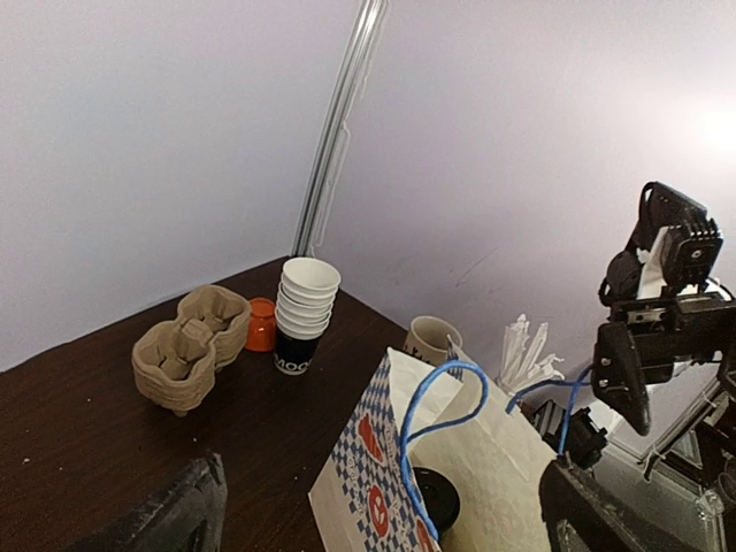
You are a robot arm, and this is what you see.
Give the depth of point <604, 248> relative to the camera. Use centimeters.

65.2 centimeters.

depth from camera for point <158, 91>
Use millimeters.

474 millimeters.

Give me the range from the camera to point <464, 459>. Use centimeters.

39.5 centimeters.

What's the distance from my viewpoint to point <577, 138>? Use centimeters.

61.7 centimeters.

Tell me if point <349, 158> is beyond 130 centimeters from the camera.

No.

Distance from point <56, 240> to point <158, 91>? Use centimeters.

27.4 centimeters.

